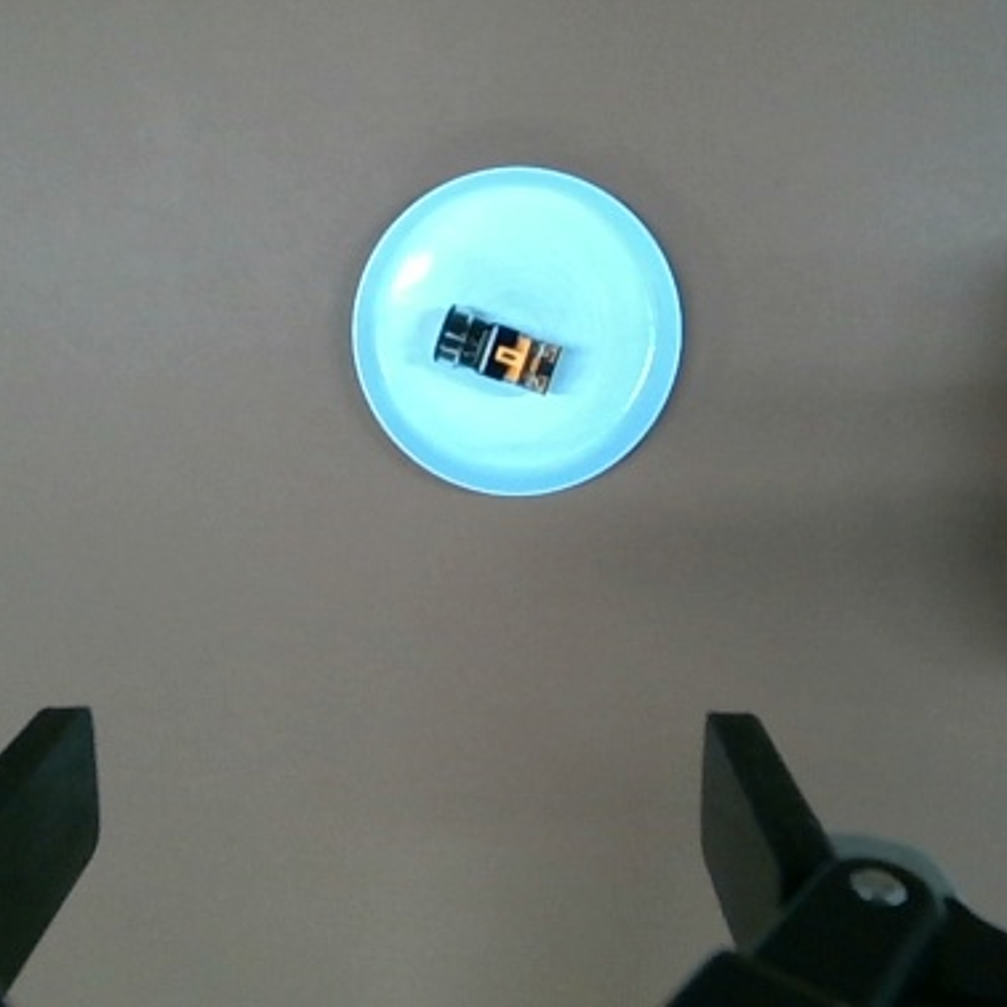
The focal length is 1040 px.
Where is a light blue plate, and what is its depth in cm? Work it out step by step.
Pixel: (547, 254)
Edges: (352, 331), (680, 331)
Size in the image = 680 - 352 = 328 px
True size ≈ 18.6 cm
Depth = focal length * true size / size in the image = 1040 * 18.6 / 328 = 59.0 cm
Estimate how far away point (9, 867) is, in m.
0.123
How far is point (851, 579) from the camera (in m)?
0.604
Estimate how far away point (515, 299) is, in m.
0.596
